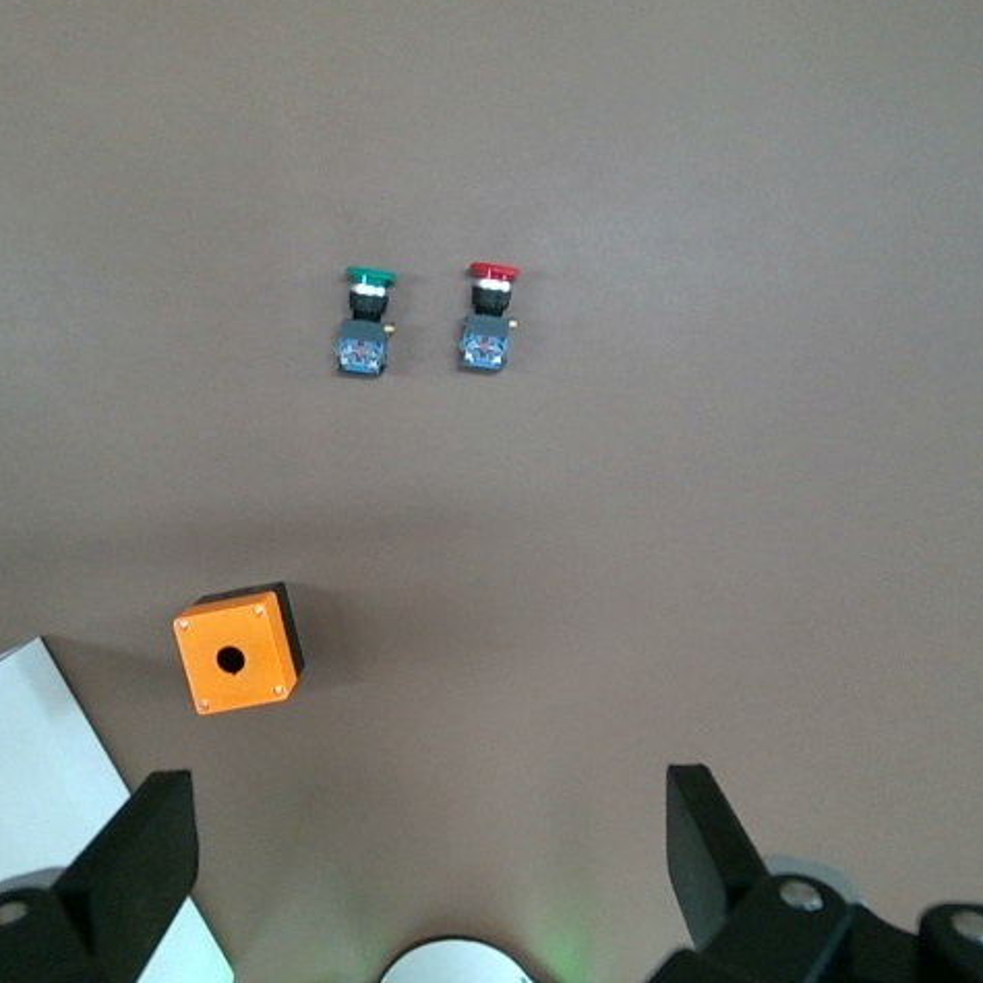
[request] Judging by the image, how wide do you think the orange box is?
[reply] 8.5 cm
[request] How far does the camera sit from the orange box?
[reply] 60.0 cm
